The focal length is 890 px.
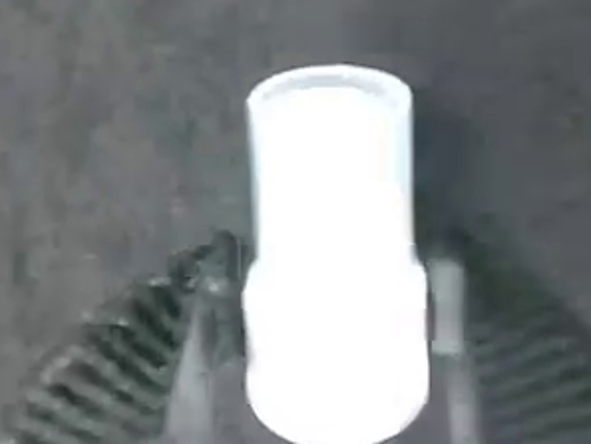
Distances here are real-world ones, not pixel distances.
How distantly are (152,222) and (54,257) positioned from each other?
0.02 meters

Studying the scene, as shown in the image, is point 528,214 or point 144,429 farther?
point 528,214

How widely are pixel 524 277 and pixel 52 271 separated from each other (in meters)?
0.07

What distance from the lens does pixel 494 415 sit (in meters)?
0.10

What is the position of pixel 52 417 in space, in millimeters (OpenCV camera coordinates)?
(-26, 20, 99)

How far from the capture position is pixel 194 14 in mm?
119

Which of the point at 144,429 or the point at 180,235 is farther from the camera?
the point at 180,235

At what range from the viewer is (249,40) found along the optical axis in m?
0.12

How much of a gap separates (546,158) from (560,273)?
0.061 feet

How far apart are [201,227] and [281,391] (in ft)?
0.09

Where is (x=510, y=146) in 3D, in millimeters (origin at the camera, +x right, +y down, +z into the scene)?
(30, -10, 123)

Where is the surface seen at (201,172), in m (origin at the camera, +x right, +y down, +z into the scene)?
(-0.013, -0.007, 0.129)

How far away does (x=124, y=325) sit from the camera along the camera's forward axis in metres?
0.11

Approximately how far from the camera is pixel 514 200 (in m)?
0.13

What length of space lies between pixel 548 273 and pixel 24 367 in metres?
0.08

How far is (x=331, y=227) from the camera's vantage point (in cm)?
11.4

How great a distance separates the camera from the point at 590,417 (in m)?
0.10

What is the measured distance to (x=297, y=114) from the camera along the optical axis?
0.11 meters

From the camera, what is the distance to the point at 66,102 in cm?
12.6
